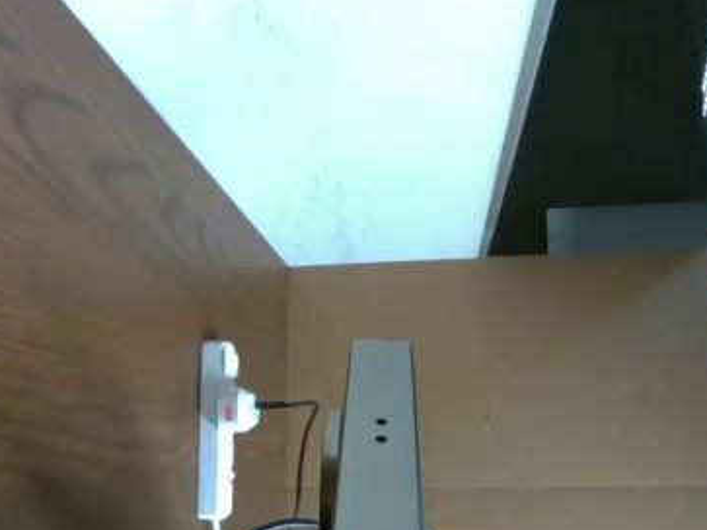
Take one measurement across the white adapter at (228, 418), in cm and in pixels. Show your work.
True span ≈ 20.5 cm
Opposite edges: (228, 343), (228, 515)
Apparent span = 515 - 343 = 172 px
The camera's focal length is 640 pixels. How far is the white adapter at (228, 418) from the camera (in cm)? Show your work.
Distance from the camera = focal length · true span / apparent span = 640 · 20.5 / 172 = 76.3 cm
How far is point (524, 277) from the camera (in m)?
1.136
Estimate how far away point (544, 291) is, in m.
1.126
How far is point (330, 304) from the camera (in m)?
1.188
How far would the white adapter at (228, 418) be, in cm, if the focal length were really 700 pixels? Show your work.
Distance from the camera = focal length · true span / apparent span = 700 · 20.5 / 172 = 83.4 cm
